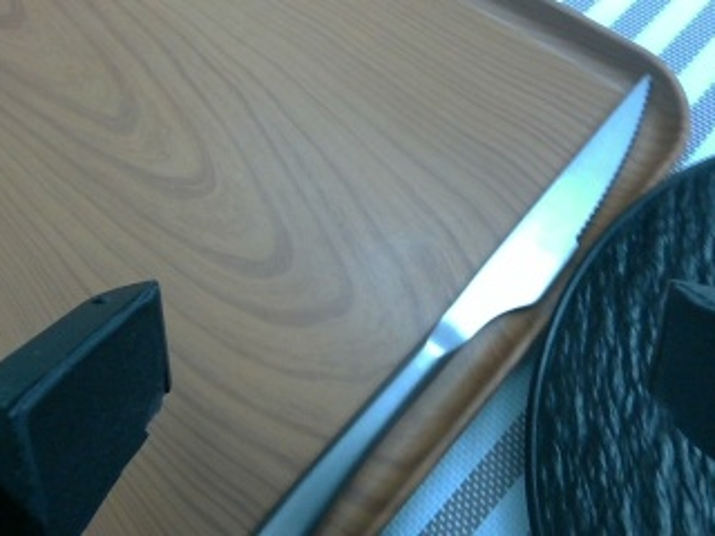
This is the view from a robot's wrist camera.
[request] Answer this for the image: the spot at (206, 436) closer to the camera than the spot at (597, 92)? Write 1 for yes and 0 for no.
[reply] 1
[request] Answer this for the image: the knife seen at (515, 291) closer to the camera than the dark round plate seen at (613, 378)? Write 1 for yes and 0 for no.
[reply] 0
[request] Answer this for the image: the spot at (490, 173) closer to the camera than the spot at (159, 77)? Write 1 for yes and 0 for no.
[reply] 1
